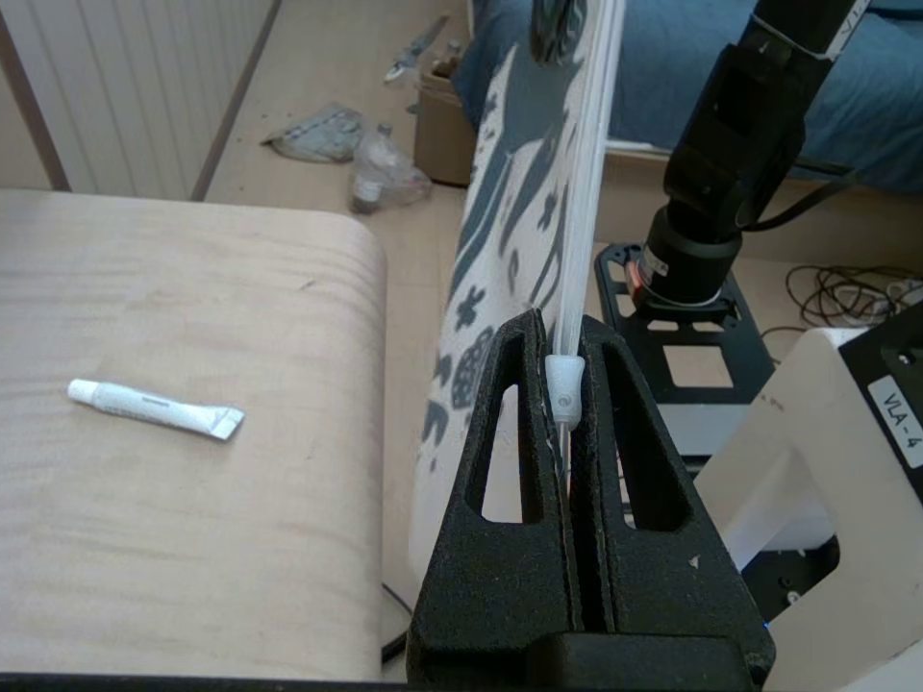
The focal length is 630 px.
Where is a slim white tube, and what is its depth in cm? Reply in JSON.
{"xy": [110, 397], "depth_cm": 27.4}
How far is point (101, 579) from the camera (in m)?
0.232
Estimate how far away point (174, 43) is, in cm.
128.1
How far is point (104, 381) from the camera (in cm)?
28.8
